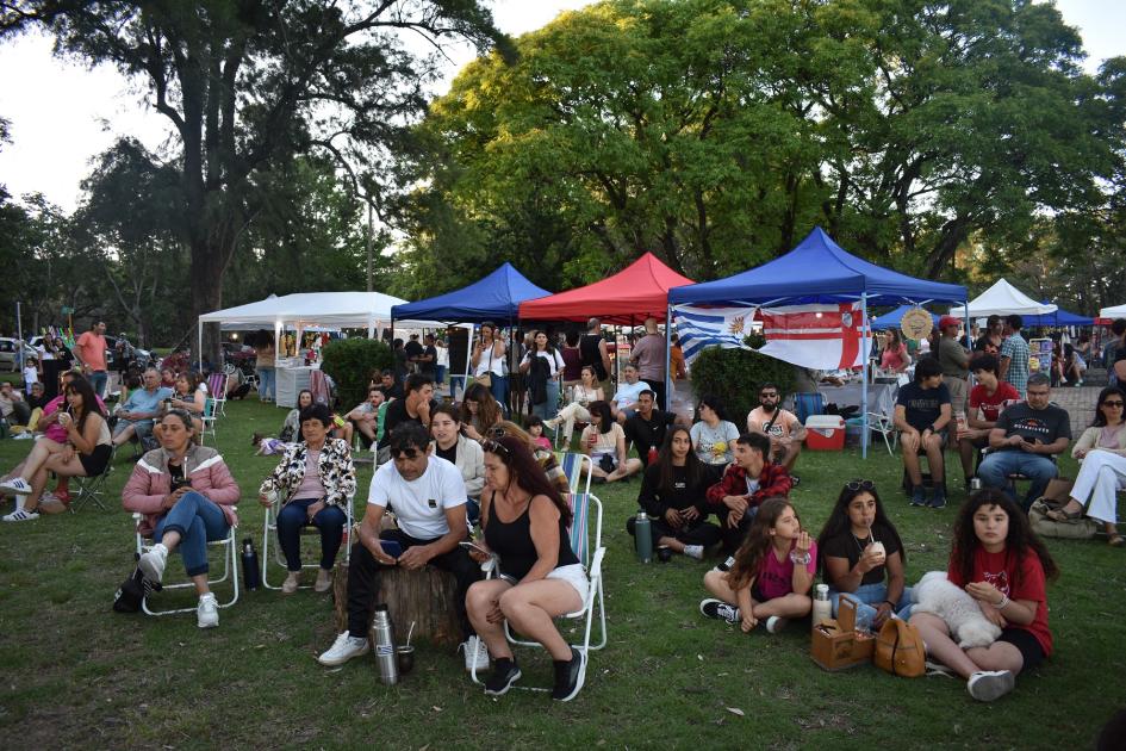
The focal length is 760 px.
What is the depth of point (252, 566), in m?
4.98
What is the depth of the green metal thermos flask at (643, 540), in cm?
553.1
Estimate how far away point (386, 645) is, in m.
3.65
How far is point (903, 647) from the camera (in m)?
3.62
